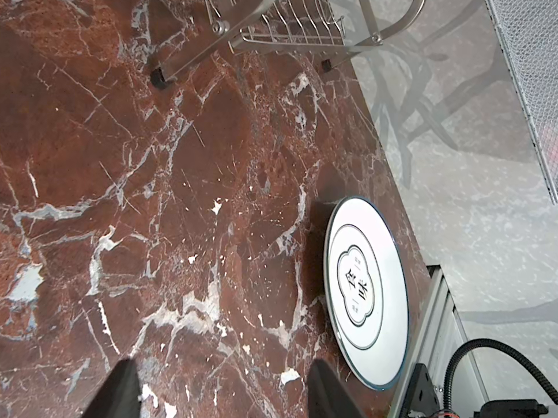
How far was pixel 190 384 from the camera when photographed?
0.928ft

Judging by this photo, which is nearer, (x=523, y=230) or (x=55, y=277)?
(x=55, y=277)

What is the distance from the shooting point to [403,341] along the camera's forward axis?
0.531m

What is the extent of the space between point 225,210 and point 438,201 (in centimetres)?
49.7

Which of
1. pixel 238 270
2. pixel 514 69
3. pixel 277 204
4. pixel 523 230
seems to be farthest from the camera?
pixel 523 230

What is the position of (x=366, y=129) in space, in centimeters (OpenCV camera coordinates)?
(13.3, -12.0, 62.5)

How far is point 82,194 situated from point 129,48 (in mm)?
118

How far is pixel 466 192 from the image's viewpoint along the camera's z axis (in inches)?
27.27

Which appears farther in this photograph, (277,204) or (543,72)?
(543,72)

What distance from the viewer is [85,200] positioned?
0.771ft

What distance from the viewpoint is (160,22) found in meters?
0.309

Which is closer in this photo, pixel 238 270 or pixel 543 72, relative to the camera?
pixel 238 270

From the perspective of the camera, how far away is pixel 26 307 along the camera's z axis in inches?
7.91

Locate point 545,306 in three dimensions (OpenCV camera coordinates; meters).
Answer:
(0.423, 0.141, 0.713)

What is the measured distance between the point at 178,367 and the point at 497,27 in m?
0.497

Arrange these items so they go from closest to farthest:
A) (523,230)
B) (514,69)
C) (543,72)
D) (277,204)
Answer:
(277,204), (514,69), (543,72), (523,230)

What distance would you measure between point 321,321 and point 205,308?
165 mm

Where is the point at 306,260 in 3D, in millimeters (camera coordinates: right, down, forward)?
(26, 49, 428)

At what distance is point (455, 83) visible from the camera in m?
0.633

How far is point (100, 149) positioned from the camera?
0.814 ft

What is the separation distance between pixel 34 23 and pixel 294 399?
1.153ft

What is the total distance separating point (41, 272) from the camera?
209mm

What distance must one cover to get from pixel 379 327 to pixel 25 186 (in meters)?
0.431
